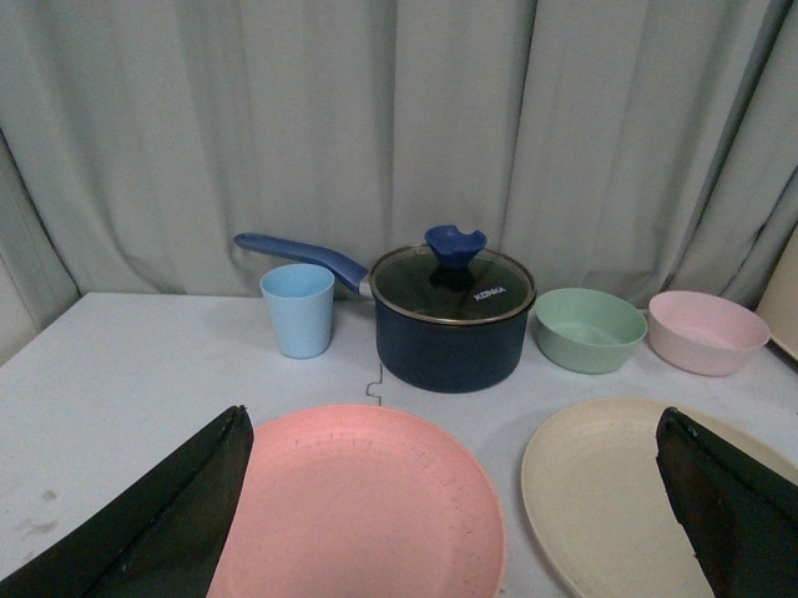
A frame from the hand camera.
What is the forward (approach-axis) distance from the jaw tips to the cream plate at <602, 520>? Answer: 0.165 metres
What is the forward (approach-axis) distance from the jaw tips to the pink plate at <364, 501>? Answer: 0.183 metres
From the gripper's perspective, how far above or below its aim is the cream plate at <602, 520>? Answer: 0.257 metres down
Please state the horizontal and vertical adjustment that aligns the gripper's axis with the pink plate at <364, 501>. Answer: 0.035 metres left / 0.257 metres down
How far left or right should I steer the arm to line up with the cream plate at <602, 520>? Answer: 0.146 metres right
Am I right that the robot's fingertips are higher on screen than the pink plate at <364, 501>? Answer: yes
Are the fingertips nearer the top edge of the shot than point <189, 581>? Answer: yes
